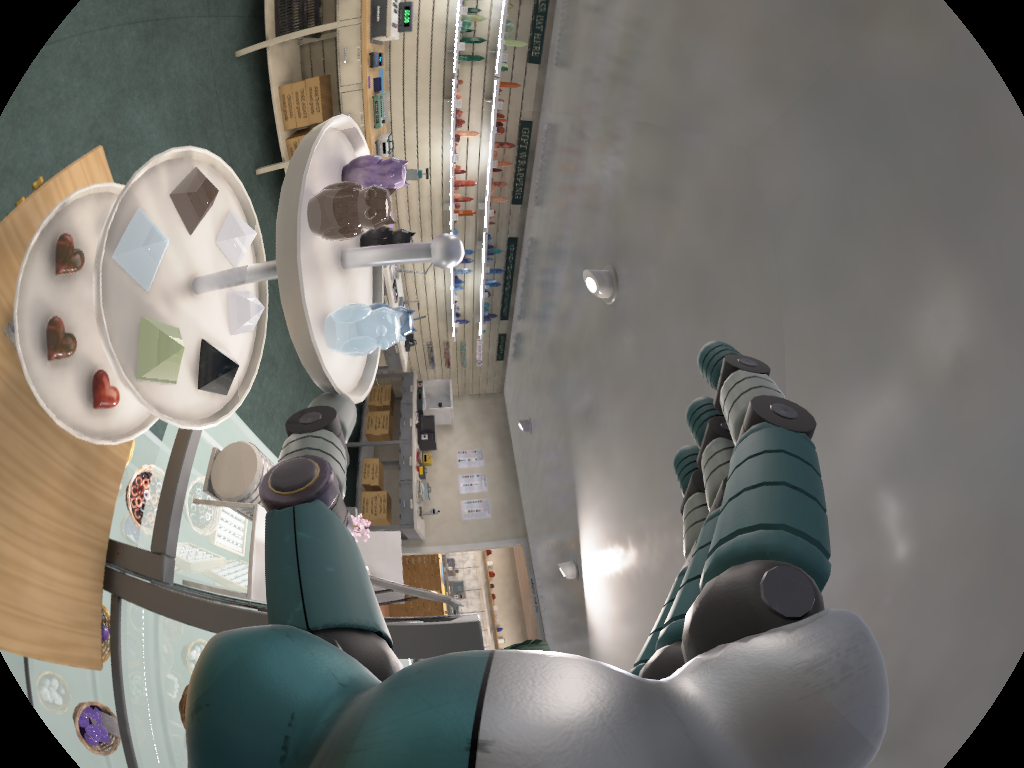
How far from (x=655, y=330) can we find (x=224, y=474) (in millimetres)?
1302

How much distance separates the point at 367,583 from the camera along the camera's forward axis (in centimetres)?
9.2

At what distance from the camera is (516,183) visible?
8.807ft

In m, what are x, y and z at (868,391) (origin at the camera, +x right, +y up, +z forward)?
(0.658, -0.014, 0.401)

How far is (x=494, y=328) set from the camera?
4.097 m

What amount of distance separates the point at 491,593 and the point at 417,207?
283.36 inches

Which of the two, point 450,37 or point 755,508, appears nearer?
point 755,508

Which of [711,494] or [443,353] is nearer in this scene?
[711,494]

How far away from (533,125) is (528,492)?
3601 millimetres

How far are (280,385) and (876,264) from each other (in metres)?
3.113

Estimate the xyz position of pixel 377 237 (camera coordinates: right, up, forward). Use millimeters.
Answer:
(-119, 130, 274)

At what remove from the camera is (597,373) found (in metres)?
1.734

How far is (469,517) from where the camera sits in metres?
3.985

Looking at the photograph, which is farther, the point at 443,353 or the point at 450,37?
the point at 443,353

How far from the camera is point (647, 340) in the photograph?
1237 mm

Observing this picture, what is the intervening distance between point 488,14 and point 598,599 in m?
3.969

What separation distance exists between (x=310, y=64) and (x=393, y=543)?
313.3cm

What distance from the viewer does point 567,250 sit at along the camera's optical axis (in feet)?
6.625

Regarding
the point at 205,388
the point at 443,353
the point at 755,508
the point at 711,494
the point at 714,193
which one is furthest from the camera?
the point at 443,353

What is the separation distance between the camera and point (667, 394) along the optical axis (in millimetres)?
1127

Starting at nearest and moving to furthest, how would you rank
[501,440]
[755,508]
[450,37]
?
[755,508] → [450,37] → [501,440]

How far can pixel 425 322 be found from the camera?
3.849 m

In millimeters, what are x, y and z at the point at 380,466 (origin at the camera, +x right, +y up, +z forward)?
(-1556, -976, 3845)
